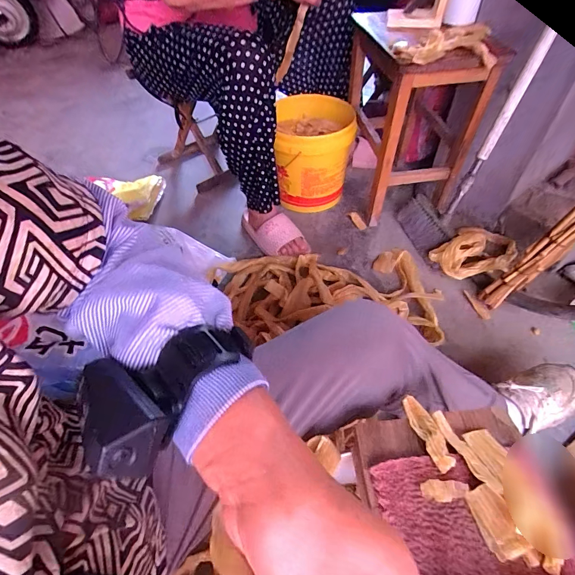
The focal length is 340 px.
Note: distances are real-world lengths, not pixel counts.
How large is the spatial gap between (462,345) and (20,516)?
764 mm

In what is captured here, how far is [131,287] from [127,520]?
0.184m

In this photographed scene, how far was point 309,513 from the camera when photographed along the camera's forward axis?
14.1 centimetres

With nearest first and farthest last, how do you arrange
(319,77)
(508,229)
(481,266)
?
(481,266), (508,229), (319,77)

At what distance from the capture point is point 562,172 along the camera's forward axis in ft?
2.922

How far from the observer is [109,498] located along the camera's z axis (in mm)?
266

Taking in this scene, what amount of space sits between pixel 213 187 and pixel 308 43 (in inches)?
18.72

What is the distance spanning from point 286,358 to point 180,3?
2.240 ft

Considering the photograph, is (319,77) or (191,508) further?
(319,77)

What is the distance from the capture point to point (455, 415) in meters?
0.337

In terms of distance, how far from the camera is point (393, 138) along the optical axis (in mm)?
804

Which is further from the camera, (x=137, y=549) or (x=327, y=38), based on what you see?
(x=327, y=38)

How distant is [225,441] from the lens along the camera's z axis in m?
0.170

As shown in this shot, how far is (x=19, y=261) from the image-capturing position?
7.46 inches

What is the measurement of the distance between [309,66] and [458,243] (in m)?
0.650

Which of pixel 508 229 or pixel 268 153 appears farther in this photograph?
pixel 508 229

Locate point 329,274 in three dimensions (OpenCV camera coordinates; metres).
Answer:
(0.104, -0.032, 0.854)

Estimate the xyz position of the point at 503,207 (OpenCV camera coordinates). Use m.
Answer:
(0.556, -0.206, 0.883)

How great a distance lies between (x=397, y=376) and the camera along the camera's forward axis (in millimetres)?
370

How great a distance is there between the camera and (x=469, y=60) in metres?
0.662

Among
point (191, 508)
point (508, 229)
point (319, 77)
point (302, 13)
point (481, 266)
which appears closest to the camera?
point (191, 508)

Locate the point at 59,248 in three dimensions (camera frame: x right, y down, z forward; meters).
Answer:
(-0.133, -0.023, 0.200)

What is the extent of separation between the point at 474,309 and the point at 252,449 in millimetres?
774
